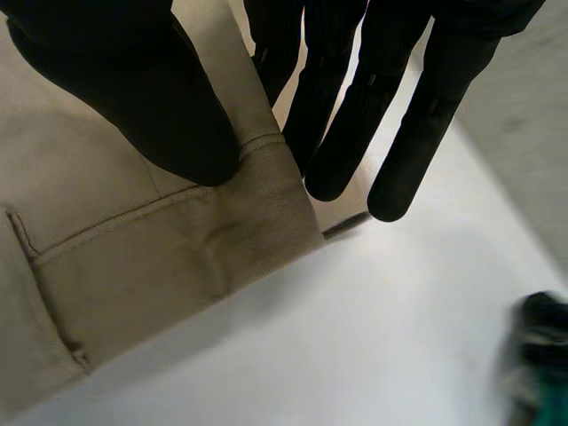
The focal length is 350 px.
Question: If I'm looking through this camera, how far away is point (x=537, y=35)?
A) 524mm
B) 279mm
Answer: A) 524mm

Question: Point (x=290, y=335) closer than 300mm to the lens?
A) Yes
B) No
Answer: A) Yes

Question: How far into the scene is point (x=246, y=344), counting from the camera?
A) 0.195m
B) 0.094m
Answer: A) 0.195m

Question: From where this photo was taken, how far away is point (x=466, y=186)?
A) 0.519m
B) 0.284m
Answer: A) 0.519m

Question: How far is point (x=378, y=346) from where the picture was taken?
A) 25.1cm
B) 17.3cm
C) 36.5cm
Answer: A) 25.1cm

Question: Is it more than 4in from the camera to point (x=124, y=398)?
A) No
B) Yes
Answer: B) Yes

